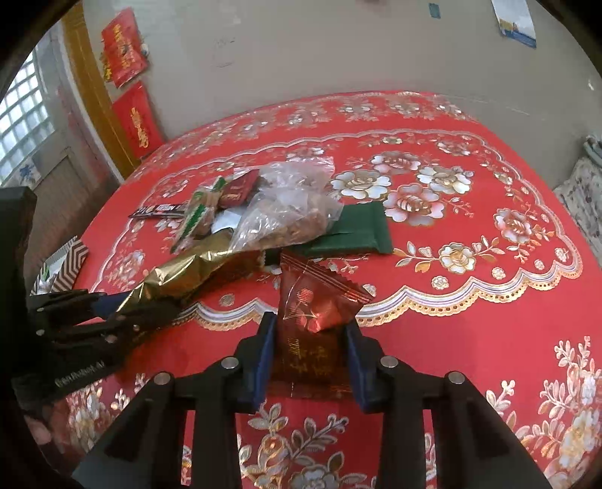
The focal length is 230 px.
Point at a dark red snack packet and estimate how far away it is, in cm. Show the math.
Position in the image: (235, 194)
Opposite edges: (226, 208), (247, 171)
Size in pixels = sqrt((247 - 226)**2 + (208 - 171)**2) = 43 px
True size ~ 3.5 cm
Depth = focal length * true size / size in pixels = 230 * 3.5 / 43 = 18.7 cm
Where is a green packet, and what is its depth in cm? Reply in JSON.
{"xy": [360, 230], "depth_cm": 16.7}
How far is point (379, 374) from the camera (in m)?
0.071
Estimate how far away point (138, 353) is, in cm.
14.3
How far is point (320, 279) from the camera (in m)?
0.108
